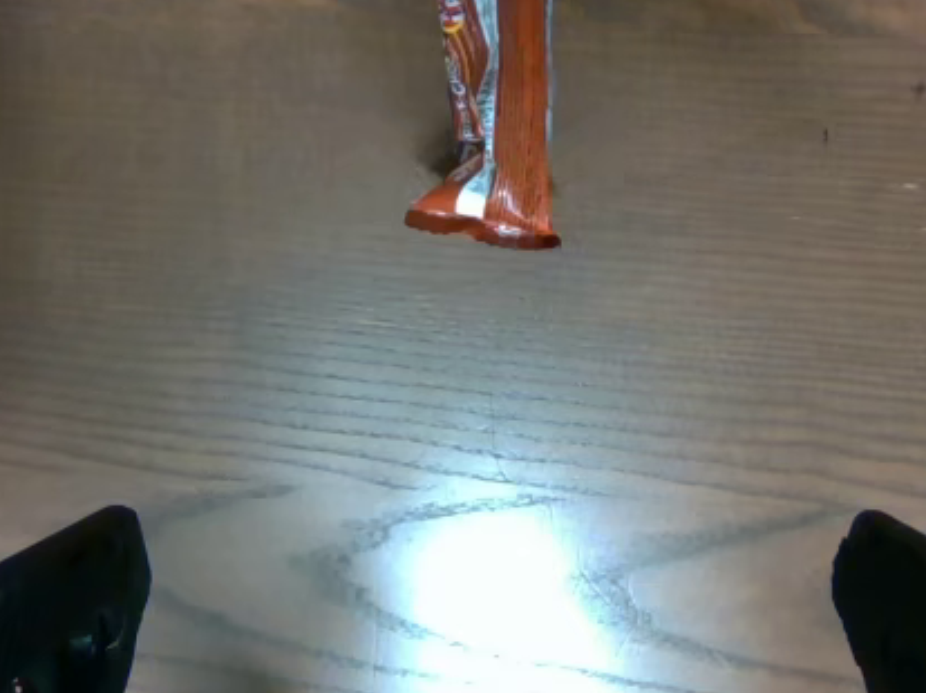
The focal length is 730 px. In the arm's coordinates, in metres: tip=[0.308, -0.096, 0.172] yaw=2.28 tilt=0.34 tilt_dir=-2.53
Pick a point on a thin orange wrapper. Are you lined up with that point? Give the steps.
Thin orange wrapper: pixel (493, 72)
Going straight down, the gripper lands at: (466, 327)
Error right in the picture ≈ 0.006 m
Error up in the picture ≈ 0.087 m
Picture right, in the arm's axes = (cos(yaw), sin(yaw)) = (cos(2.28), sin(2.28)) = (-0.651, 0.759)
Picture up, in the arm's axes = (-sin(yaw), cos(yaw)) = (-0.759, -0.651)
Move = error right * picture right + error up * picture up = 0.006 * (-0.651, 0.759) + 0.087 * (-0.759, -0.651) = (-0.070, -0.052) m
Goal = tip + move = (0.308, -0.096) + (-0.070, -0.052) = (0.238, -0.148) m
Length of the move = sqrt((-0.070)^2 + (-0.052)^2) = 0.087 m
Lined up (within 0.02 m)? 0.087 >= 0.02, so no
